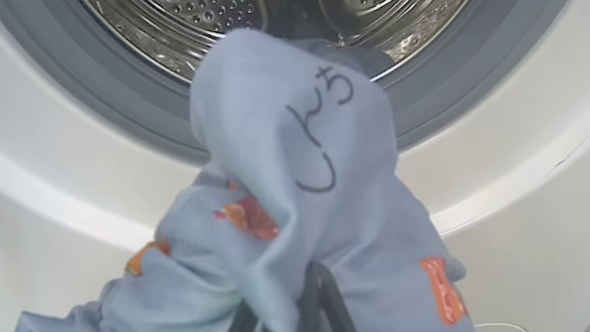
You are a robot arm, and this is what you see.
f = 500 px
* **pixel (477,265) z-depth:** 38.3 centimetres
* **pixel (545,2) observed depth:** 27.5 centimetres
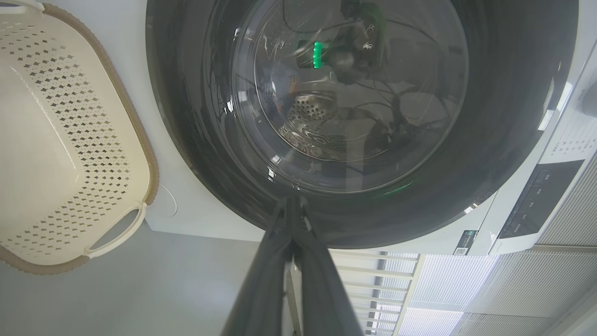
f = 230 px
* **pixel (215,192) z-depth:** 36.9 centimetres
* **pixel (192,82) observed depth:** 27.3 centimetres
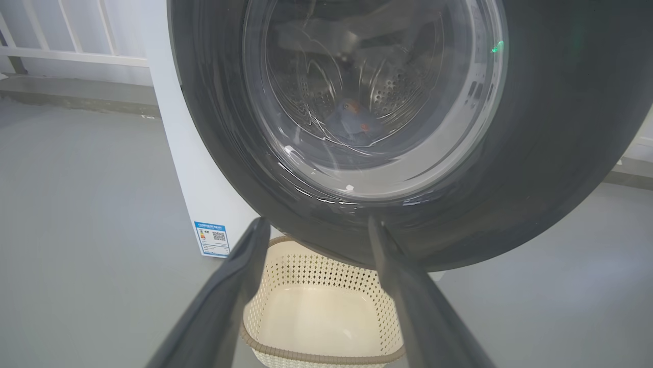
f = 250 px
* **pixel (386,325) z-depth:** 41.7 centimetres
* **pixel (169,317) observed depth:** 45.9 centimetres
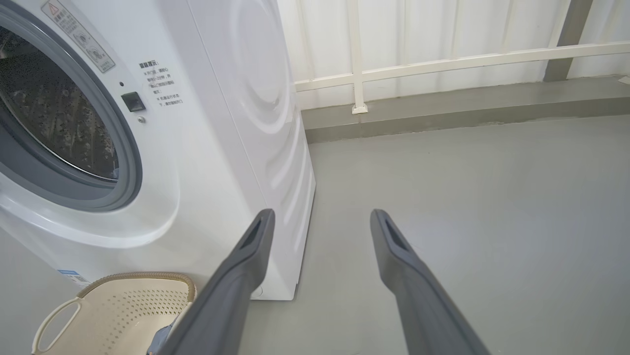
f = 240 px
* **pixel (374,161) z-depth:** 91.5 centimetres
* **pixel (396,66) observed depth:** 100.3 centimetres
